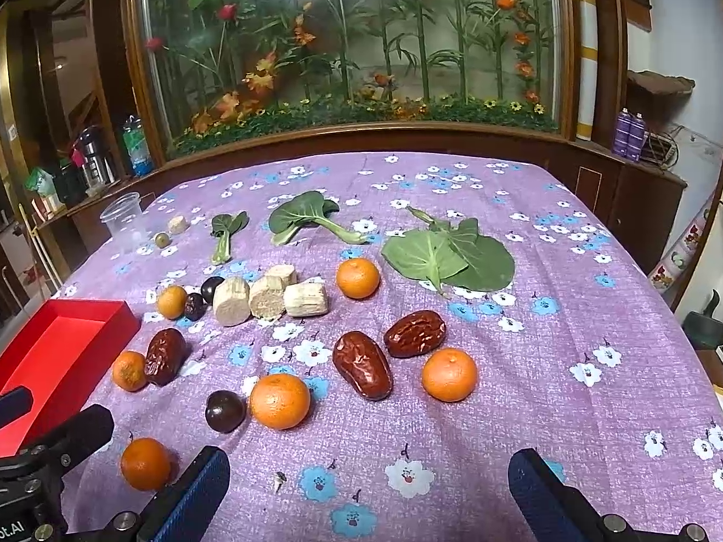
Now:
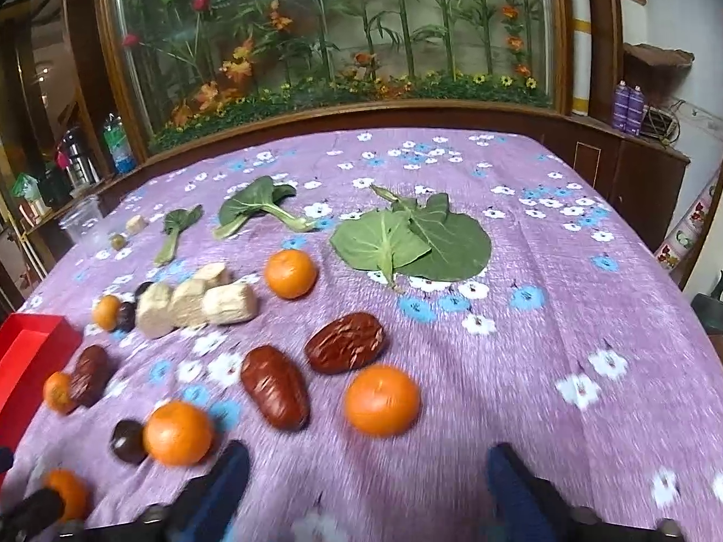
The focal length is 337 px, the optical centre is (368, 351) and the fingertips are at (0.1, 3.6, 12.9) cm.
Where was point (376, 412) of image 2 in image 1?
[451, 380]
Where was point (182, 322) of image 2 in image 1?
[258, 313]
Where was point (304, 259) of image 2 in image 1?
[371, 266]
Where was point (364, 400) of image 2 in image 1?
[441, 372]
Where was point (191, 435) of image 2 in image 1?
[298, 400]
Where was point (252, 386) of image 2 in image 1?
[350, 361]
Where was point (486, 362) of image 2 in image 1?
[518, 351]
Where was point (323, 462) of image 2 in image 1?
[407, 421]
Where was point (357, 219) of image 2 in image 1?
[403, 236]
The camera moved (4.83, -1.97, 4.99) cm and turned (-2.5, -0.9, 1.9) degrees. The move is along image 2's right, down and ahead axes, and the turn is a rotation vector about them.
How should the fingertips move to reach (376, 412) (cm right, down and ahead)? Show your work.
Match in image 1: (451, 380)
Lens distortion: small
Without the rotation = (451, 380) rotated by (2.5, 0.9, -1.9) degrees = (457, 362)
Parallax in x = 457 − 376 = 81 px
Pixels from centre = 457 − 368 = 89 px
Depth = (focal length × move right − pixels from centre × move ahead) ÷ parallax = (337 × 4.83 − 89 × 4.99) ÷ 81 = (1627.71 − 444.11) ÷ 81 = 1183.6 ÷ 81 = 14.6 cm
Right of the camera = (x − centre x) × depth ÷ focal length = (376 − 368) × 14.6 ÷ 337 = 0.3 cm
Down from the camera = (y − centre y) × depth ÷ focal length = (412 − 351) × 14.6 ÷ 337 = 2.6 cm
From the fingertips = (right, down, depth) − fingertips = (0.3, 2.6, 14.6) − (0.1, 3.6, 12.9) = (0.2, -1.0, 1.7) cm
If I closed now, would that point be between the fingertips? no
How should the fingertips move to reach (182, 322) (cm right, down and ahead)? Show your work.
Match in image 1: (258, 313)
Lens distortion: too large to triangulate
Depth ≈ 22.0 cm
Right of the camera ≈ -13.7 cm
Down from the camera ≈ -2.1 cm
From the fingertips = (right, down, depth) − fingertips = (-13.7, -2.1, 22.0) − (0.1, 3.6, 12.9) = (-13.8, -5.7, 9.1) cm
If I closed now, would that point be between the fingertips? no
